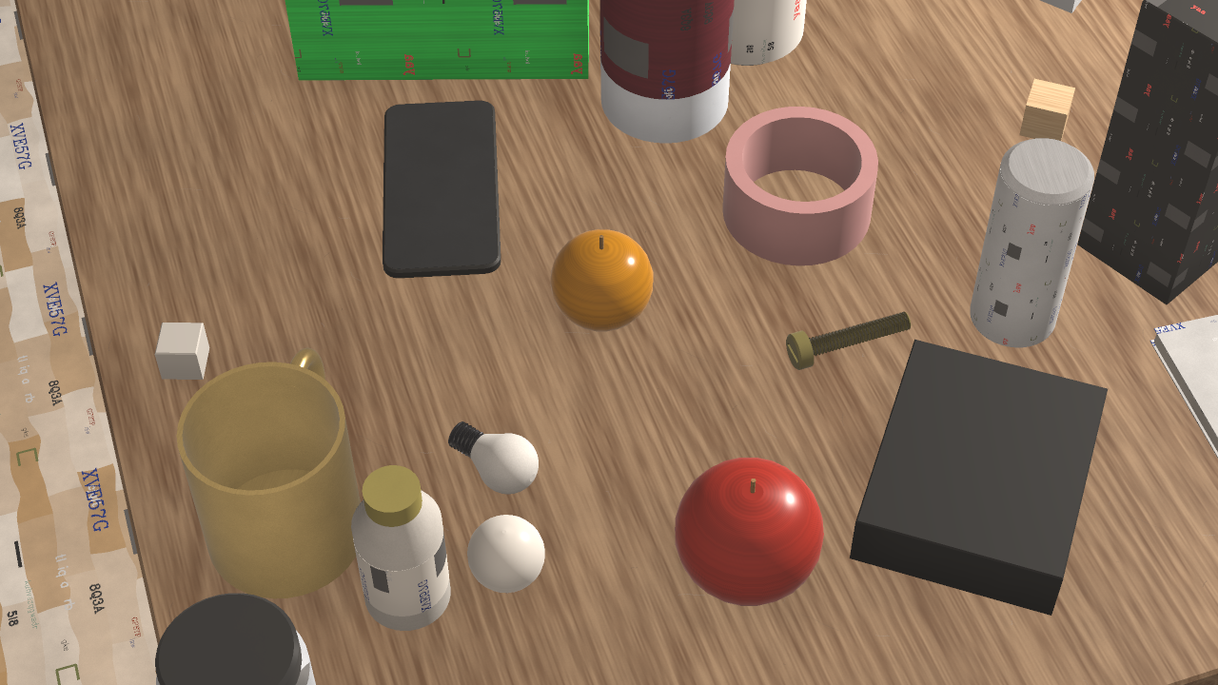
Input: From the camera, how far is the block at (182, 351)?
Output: 115.1 cm
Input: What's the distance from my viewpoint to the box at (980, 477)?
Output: 107.4 cm
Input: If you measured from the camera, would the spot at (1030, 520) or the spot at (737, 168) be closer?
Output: the spot at (1030, 520)
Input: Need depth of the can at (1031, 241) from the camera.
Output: 110.6 cm
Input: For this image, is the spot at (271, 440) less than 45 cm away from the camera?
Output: no
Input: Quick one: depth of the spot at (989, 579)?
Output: 105.4 cm
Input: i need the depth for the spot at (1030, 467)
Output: 107.8 cm
